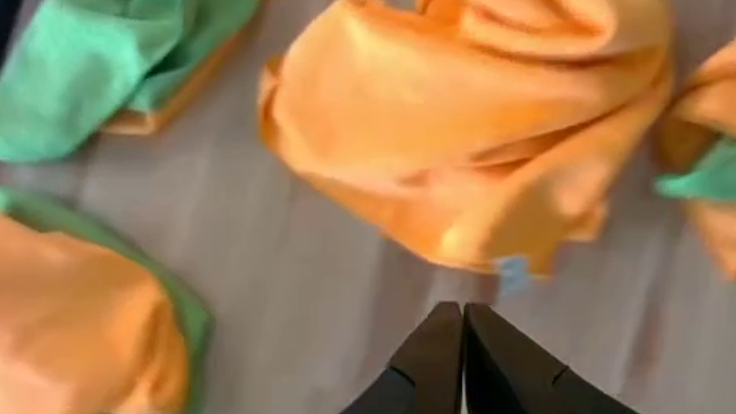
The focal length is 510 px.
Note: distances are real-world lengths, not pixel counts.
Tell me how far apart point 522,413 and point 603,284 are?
284 mm

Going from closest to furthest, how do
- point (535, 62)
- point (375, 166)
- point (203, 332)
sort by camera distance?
point (535, 62)
point (375, 166)
point (203, 332)

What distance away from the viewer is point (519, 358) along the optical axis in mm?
74

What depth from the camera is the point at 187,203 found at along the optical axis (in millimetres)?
378

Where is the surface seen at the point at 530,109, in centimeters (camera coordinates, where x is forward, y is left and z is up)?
(28.4, -9.2, 5.5)

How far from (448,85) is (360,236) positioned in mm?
116

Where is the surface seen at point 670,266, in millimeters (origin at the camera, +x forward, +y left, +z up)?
(303, -192, -38)

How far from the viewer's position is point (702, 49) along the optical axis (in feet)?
1.036

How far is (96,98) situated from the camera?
36.5cm

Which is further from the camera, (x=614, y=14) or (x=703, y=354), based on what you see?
(x=703, y=354)

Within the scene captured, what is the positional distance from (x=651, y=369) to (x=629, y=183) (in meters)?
0.119

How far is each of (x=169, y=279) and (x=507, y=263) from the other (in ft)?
0.763

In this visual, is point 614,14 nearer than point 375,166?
Yes

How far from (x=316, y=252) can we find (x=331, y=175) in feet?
0.181

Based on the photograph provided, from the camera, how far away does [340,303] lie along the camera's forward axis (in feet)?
1.134

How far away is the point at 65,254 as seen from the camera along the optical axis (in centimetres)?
33.6

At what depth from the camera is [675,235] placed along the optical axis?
0.305 m

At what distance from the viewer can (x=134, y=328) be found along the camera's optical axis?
1.097 ft

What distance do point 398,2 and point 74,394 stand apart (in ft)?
1.078

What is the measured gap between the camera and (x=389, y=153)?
1.031ft

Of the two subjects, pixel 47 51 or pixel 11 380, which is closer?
pixel 11 380

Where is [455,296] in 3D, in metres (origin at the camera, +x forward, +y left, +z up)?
(0.330, -0.058, -0.059)

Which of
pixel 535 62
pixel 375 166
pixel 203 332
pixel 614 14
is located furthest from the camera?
pixel 203 332
